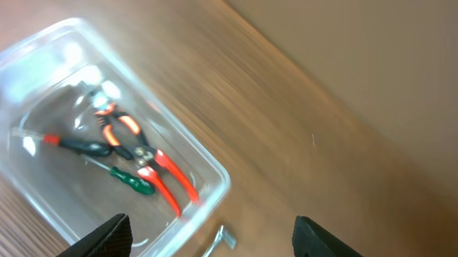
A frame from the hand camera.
How far to the side of the end effector does the container at (26, 99) lie? [cm] A rough figure will do. Write numbers in words. Answer: left twenty-nine centimetres
Tell me the along-axis distance from the gripper's tips to the screwdriver at (95, 148). [cm] A rough figure will do. Write numbers in words. Answer: twenty-six centimetres
How far ahead of the fingertips is the container at (26, 99), measured along the gripper's pointing direction? [cm] A rough figure will do. Write numbers in words. Answer: twenty-nine centimetres
Give the lateral move that would center the gripper on the screwdriver at (95, 148). [cm] A rough figure will do. Write numbers in words. Answer: left eighteen centimetres
